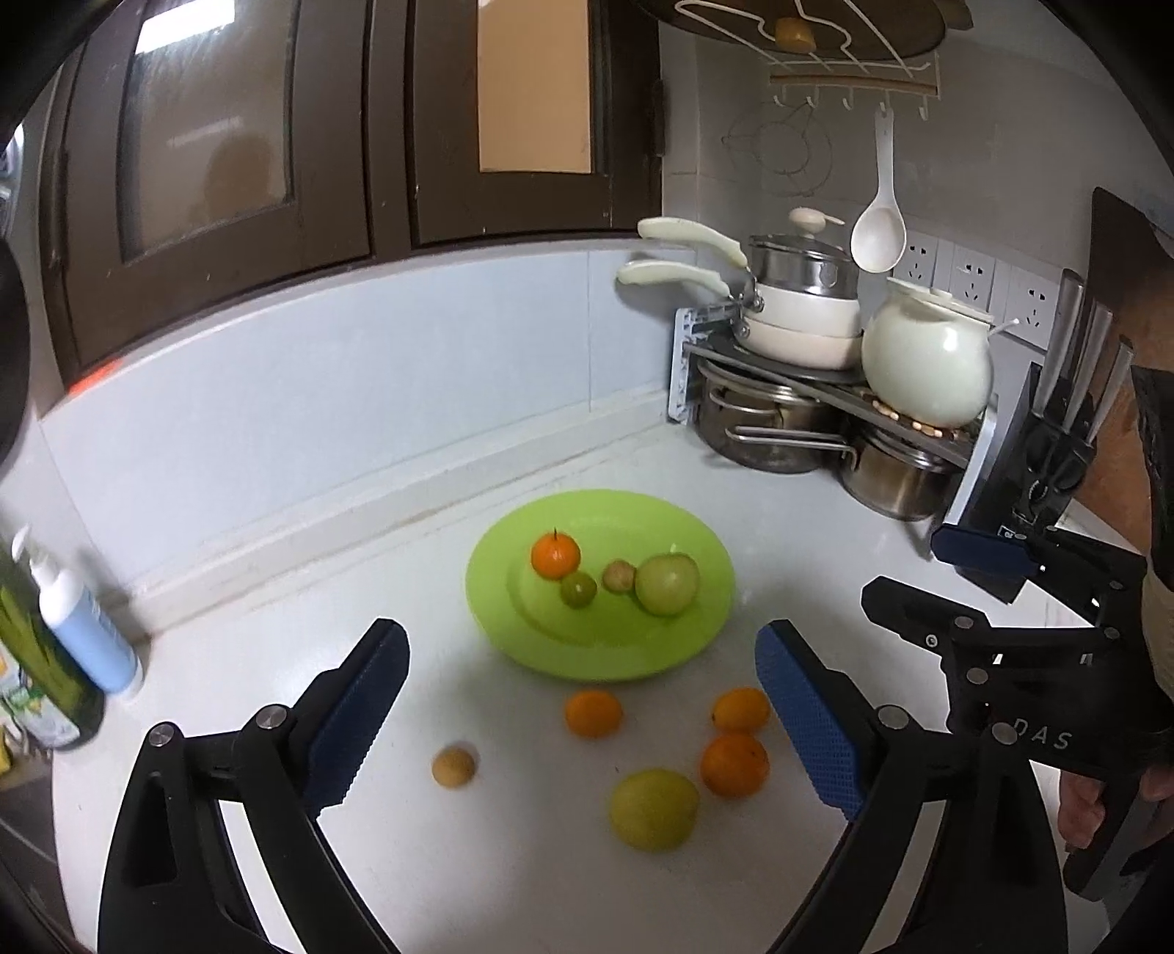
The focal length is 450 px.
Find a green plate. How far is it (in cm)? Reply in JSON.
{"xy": [514, 632], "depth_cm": 31.7}
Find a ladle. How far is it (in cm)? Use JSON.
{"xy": [879, 235], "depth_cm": 36.3}
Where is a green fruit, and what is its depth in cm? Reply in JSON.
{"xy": [654, 808], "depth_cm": 18.4}
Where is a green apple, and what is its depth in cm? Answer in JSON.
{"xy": [666, 584], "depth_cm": 32.0}
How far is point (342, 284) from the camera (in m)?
0.317
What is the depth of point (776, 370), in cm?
44.7
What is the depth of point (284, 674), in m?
0.284
